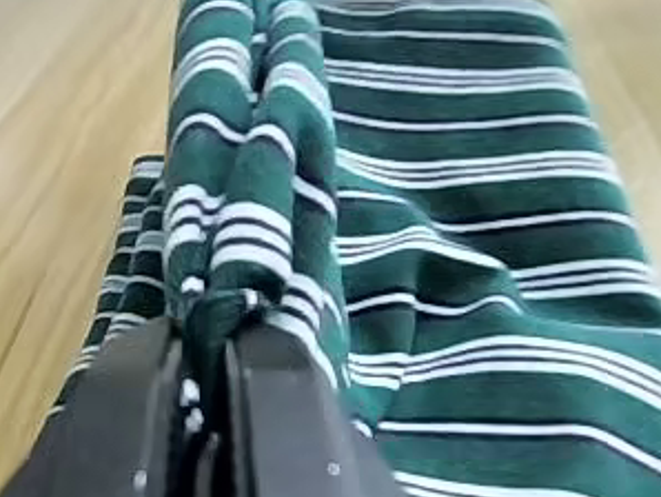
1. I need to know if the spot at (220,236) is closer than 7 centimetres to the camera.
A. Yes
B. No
B.
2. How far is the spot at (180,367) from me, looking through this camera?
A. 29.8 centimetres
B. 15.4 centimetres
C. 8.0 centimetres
C.
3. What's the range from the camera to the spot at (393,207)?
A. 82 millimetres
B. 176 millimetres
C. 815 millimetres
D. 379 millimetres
B.
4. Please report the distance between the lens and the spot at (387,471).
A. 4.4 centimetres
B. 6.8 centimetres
B.
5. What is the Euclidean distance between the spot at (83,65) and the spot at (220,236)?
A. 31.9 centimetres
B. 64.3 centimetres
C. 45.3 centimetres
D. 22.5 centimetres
A.
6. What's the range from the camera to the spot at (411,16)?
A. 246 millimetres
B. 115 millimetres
A.
